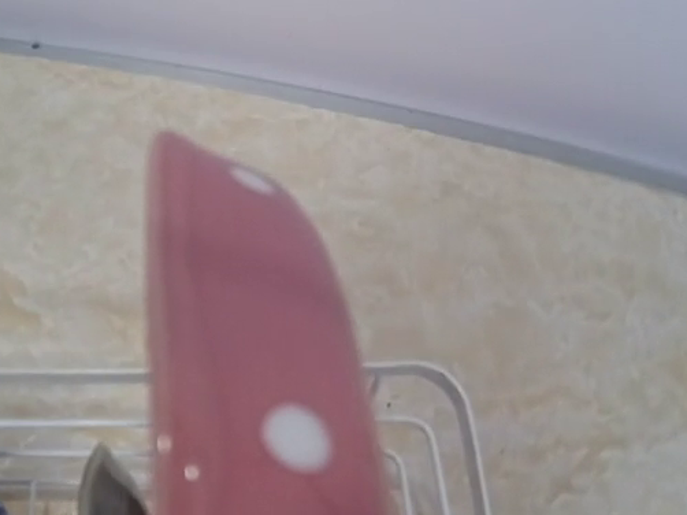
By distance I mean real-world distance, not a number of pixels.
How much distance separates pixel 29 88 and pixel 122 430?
27.7 cm

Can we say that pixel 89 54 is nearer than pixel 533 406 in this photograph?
No

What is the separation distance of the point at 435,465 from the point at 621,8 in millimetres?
337

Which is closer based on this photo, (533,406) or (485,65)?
(533,406)

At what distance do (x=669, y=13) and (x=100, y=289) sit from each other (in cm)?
42.9

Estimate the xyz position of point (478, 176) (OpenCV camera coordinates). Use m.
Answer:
(0.099, -0.060, 0.510)

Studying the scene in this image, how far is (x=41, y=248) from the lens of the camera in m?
0.406

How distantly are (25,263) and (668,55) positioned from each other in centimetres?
47.2

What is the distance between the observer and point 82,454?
34.1 centimetres

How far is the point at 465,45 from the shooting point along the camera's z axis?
509 mm

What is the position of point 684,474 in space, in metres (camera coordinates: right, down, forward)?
(0.215, 0.134, 0.404)

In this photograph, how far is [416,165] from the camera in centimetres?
50.5

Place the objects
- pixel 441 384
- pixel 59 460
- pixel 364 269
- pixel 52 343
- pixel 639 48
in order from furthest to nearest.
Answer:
pixel 639 48, pixel 364 269, pixel 441 384, pixel 52 343, pixel 59 460

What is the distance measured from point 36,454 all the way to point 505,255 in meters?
0.321

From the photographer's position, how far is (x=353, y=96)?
1.794ft

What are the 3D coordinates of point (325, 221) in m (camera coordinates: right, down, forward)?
(-0.012, -0.024, 0.458)

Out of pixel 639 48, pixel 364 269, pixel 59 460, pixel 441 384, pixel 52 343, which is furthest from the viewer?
pixel 639 48

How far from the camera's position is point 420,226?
47.2cm

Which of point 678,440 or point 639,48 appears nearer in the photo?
point 678,440

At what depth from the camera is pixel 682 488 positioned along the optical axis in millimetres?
398

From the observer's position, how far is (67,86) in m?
0.487

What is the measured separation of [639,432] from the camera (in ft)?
1.360

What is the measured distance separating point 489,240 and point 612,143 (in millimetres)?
177
